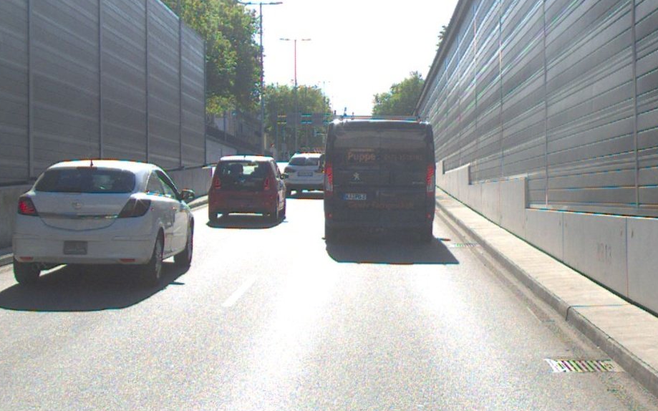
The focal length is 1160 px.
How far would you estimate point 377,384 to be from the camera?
799cm

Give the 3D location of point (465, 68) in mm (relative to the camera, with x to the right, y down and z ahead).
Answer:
(3963, -3793, 33318)

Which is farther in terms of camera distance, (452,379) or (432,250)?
(432,250)

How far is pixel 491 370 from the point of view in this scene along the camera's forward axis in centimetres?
849

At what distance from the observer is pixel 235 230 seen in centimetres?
2342

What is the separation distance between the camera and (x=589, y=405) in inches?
288

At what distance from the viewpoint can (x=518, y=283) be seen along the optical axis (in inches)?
566

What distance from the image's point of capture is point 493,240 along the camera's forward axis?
19.5 metres

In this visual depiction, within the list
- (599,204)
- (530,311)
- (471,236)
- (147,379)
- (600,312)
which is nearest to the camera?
(147,379)

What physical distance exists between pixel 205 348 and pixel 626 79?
5.28 meters

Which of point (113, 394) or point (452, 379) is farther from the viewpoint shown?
point (452, 379)

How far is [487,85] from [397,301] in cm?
1491

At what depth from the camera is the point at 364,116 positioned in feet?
70.8

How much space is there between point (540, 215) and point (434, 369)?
31.7 feet

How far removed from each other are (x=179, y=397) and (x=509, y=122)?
614 inches

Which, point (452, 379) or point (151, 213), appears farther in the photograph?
point (151, 213)

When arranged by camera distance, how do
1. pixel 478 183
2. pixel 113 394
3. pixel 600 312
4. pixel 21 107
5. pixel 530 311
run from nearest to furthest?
pixel 113 394 < pixel 600 312 < pixel 530 311 < pixel 21 107 < pixel 478 183

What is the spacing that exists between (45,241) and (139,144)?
15.5m

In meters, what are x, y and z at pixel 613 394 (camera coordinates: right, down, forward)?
(1.88, 1.20, 7.62)

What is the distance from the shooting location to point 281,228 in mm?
24691

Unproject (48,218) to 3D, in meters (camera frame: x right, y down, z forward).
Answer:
(-3.12, 0.13, 13.06)

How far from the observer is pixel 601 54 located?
13.2 metres

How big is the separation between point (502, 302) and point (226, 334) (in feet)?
11.5
